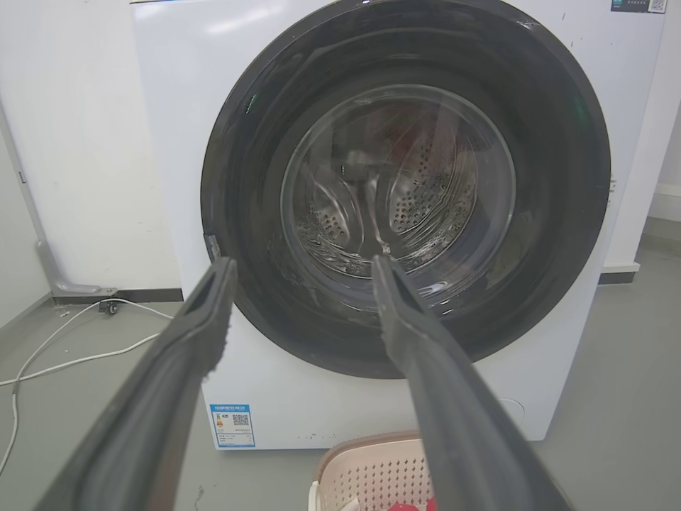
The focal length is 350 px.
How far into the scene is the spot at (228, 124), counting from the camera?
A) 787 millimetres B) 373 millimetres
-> B)
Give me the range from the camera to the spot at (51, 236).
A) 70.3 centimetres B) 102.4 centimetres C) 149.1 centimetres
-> B)
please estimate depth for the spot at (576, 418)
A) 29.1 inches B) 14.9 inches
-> A)
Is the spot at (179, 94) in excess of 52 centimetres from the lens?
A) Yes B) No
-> B)
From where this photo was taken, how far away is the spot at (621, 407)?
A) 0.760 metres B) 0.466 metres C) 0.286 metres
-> A)
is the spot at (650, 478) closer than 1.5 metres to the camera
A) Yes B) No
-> A)
